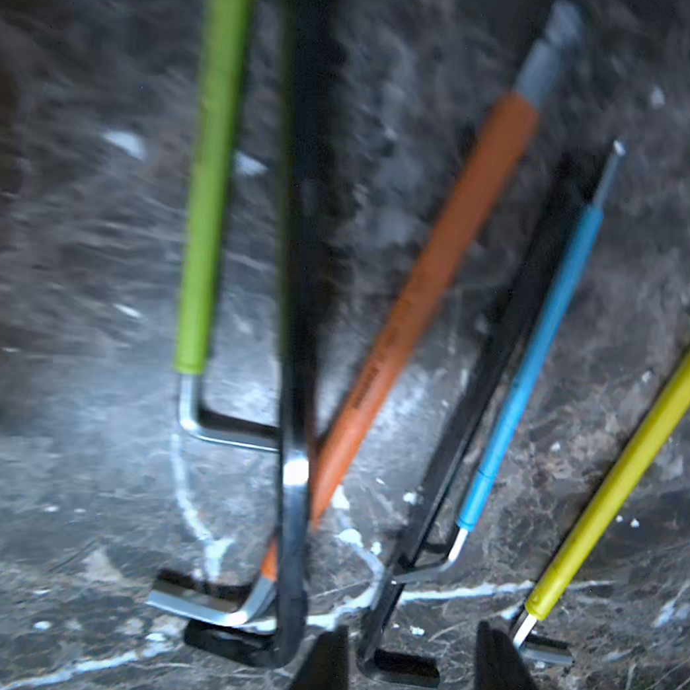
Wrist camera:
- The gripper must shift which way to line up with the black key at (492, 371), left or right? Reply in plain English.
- Easy: right.
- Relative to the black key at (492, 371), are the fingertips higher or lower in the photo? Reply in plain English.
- In the photo, the fingertips appear lower than the black key at (492, 371).
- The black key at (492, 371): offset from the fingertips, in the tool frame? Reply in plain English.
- Go 1.0 inches right, 1.2 inches up and 2.5 inches forward.
